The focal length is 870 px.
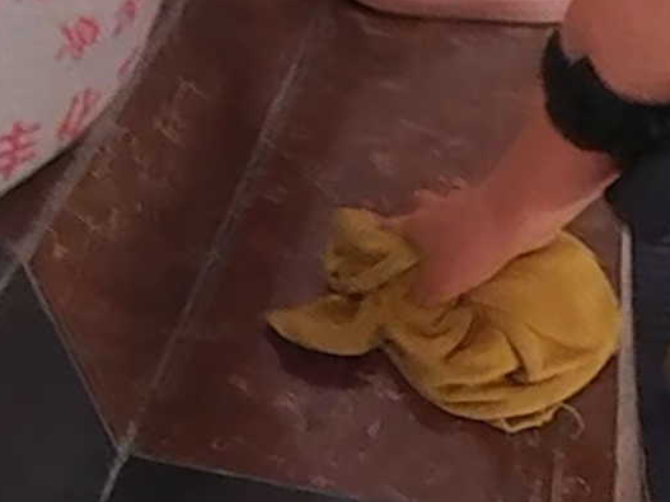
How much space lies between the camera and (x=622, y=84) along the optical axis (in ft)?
1.338

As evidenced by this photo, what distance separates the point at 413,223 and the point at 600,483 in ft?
0.623

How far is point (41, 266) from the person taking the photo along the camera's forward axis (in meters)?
0.414

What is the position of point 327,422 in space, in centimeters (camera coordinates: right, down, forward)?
(-0.5, 10.5, 53.3)

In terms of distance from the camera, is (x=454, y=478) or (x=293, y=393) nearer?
(x=454, y=478)

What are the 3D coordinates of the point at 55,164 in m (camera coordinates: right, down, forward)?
(-0.134, -0.042, 0.414)

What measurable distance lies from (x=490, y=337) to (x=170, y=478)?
0.682 ft

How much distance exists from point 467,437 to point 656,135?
208mm

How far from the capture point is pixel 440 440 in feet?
1.703

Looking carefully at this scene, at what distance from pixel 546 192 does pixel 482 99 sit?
0.964 feet

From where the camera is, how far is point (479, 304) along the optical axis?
530 millimetres

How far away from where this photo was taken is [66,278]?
438mm

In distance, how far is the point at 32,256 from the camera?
40.5cm

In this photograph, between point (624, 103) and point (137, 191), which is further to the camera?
point (137, 191)

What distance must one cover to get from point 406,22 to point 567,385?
43.5cm

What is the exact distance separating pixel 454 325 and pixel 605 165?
0.137m

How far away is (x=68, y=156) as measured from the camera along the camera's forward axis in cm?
42.3

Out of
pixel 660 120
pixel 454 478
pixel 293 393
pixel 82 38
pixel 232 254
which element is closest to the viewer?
pixel 82 38

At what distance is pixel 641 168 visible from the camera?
421 millimetres

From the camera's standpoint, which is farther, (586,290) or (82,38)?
(586,290)

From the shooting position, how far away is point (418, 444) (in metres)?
0.518

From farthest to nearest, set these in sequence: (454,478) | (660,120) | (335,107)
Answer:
(335,107) → (454,478) → (660,120)

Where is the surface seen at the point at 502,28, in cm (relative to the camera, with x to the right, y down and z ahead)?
(15.6, -20.7, 81.5)
